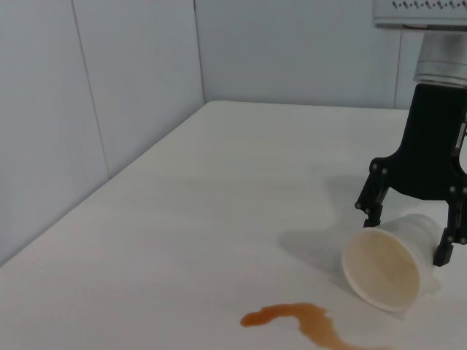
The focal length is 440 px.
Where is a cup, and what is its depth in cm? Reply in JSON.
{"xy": [387, 262], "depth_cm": 39.7}
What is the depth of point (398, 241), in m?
0.383
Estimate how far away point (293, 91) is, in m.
0.922
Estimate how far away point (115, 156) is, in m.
0.672
